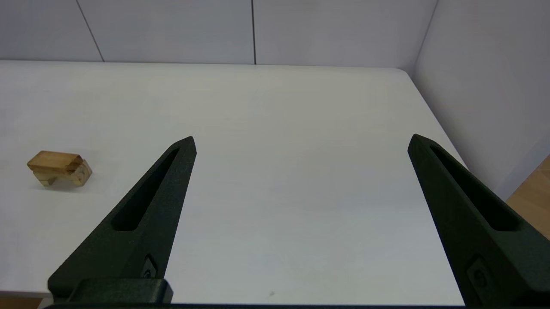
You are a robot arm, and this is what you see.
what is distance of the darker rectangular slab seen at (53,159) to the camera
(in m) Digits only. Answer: 0.409
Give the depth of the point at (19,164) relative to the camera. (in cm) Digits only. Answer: 46.9
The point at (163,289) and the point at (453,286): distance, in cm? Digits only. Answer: 36.2
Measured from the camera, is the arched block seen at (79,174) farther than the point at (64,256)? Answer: yep
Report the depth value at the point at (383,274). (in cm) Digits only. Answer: 32.7
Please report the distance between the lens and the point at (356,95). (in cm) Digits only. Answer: 64.8
